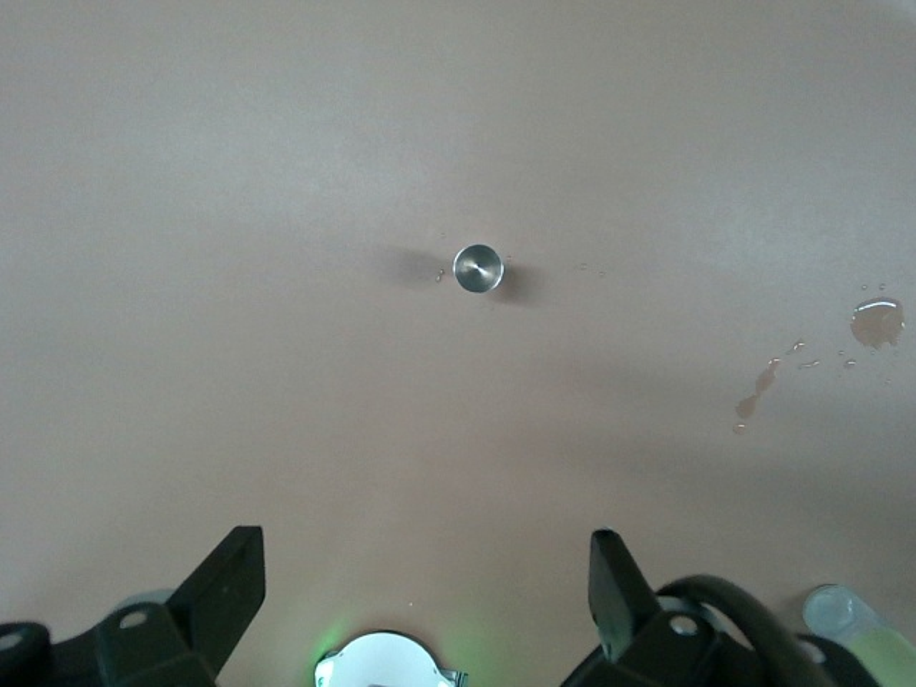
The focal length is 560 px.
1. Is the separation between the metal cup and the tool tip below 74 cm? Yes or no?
yes
